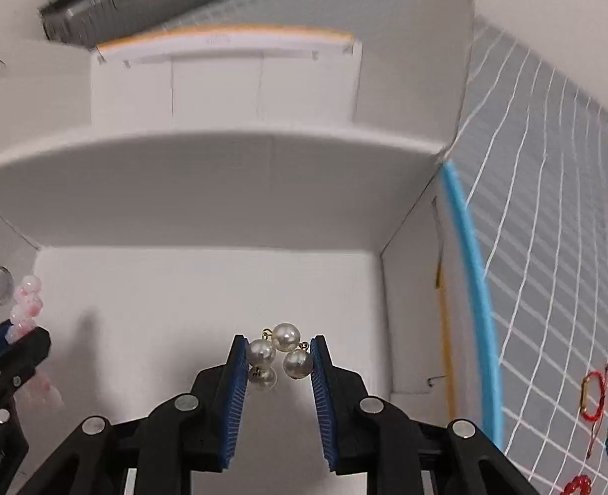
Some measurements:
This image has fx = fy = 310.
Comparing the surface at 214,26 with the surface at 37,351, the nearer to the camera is the surface at 37,351.
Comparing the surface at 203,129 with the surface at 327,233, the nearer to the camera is the surface at 203,129.
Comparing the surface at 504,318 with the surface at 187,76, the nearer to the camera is the surface at 504,318.
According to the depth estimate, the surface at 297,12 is 22 in from the camera.
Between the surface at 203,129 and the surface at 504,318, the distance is 11 in.
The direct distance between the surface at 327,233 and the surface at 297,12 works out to 25 in.
